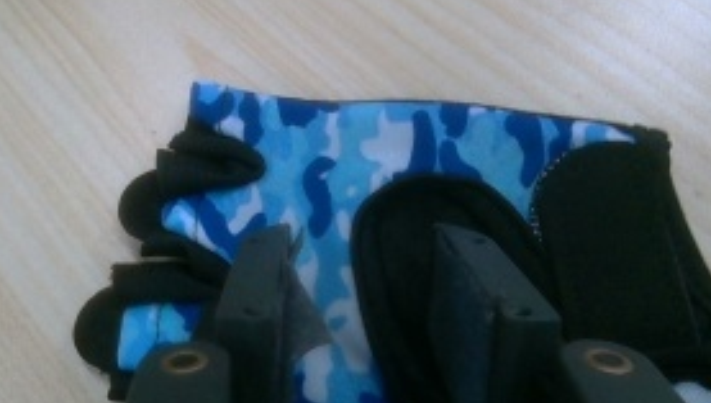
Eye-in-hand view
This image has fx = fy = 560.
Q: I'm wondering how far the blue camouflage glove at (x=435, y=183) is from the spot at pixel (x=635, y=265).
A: 3.6cm
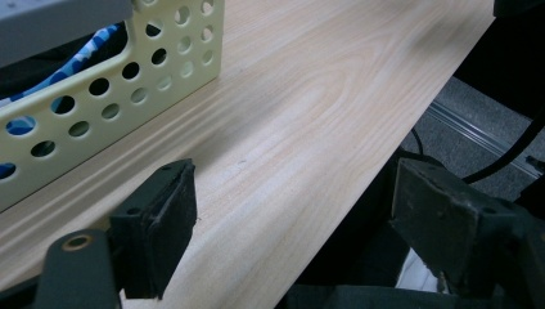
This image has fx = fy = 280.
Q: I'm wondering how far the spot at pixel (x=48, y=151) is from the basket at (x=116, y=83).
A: 4.0cm
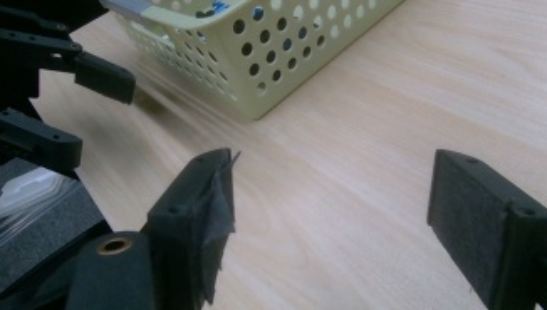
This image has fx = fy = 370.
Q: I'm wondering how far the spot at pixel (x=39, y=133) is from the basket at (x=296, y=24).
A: 16.1cm
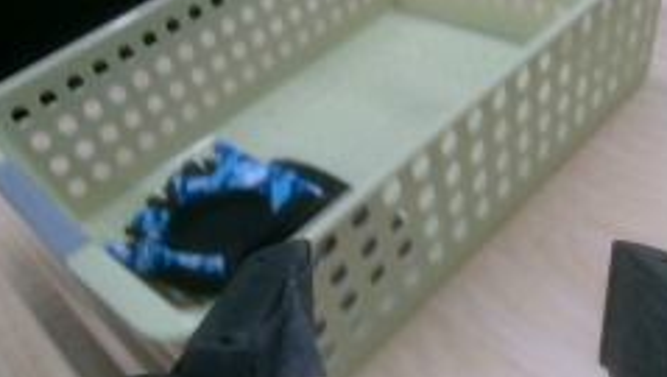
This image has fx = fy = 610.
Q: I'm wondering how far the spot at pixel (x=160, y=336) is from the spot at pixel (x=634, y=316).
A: 12.5cm
